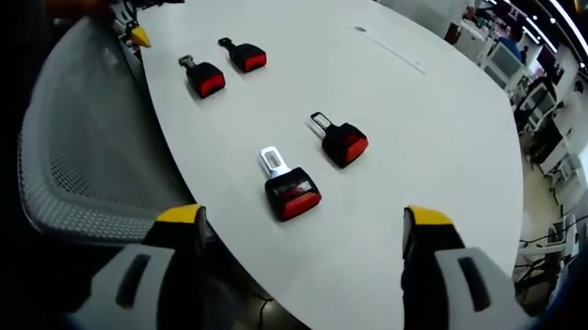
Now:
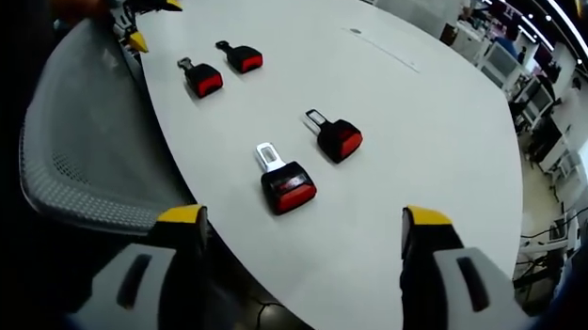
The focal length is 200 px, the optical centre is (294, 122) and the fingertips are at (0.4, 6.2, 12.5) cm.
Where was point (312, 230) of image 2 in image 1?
[316, 236]
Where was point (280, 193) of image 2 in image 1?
[285, 200]
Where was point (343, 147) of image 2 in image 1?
[349, 152]
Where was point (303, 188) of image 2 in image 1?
[308, 195]
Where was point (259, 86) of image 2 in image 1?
[262, 86]
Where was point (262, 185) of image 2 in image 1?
[266, 191]
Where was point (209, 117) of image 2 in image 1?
[211, 118]
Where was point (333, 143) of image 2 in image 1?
[338, 148]
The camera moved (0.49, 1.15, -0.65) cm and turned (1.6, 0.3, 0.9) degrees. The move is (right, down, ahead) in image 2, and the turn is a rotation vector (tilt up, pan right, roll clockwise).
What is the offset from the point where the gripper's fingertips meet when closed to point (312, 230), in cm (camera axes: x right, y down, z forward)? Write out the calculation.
Same point in image 1: (316, 236)
Lens distortion: too large to triangulate
Depth: about 19.4 cm
Right of the camera: about 2.0 cm
Down from the camera: about 11.9 cm
From the fingertips = (right, down, depth) - fingertips = (2.0, 11.9, 19.4) - (0.4, 6.2, 12.5) = (1.6, 5.7, 6.9) cm
If I closed now, would that point be between the fingertips? no
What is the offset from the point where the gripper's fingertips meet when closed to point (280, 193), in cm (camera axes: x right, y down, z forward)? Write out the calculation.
Same point in image 1: (285, 200)
Lens distortion: small
Corrected for the turn = (285, 200) rotated by (-1.6, -0.3, -0.9) degrees = (285, 207)
Parallax in y = 207 - 193 = 14 px
Pixels from centre = 207 - 122 = 85 px
Depth = (focal length * move down - pixels from centre * move ahead) / parallax = (200 * 1.15 - 85 * (-0.65)) / 14 = (230 - (-55.25)) / 14 = 285.25 / 14 = 20.4 cm
Right of the camera: about -1.4 cm
Down from the camera: about 7.6 cm
From the fingertips = (right, down, depth) - fingertips = (-1.4, 7.6, 20.4) - (0.4, 6.2, 12.5) = (-1.8, 1.4, 7.9) cm
If I closed now, would that point be between the fingertips? no
